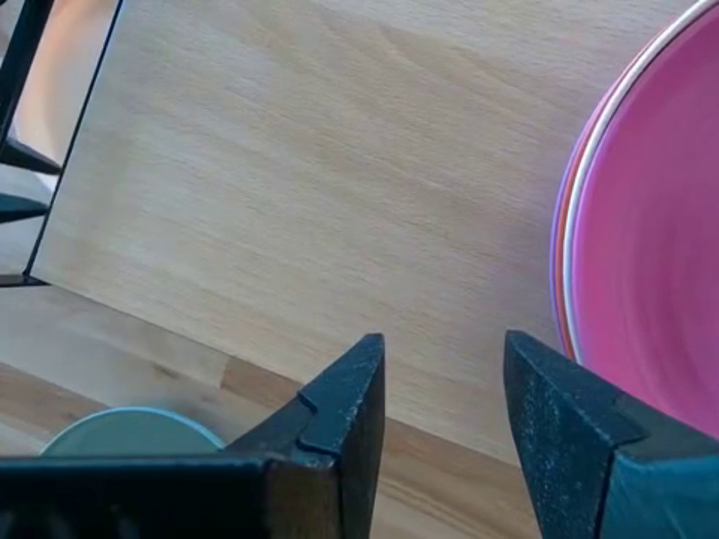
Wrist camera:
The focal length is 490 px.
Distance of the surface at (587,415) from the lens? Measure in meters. around 0.064 m
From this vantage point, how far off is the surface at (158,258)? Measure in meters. around 0.212 m
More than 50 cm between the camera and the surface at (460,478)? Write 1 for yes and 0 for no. 0
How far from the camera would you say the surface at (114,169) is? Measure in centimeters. around 21.6 cm
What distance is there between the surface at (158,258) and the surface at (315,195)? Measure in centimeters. around 7.3 cm
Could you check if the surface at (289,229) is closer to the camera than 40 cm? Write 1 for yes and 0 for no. 1
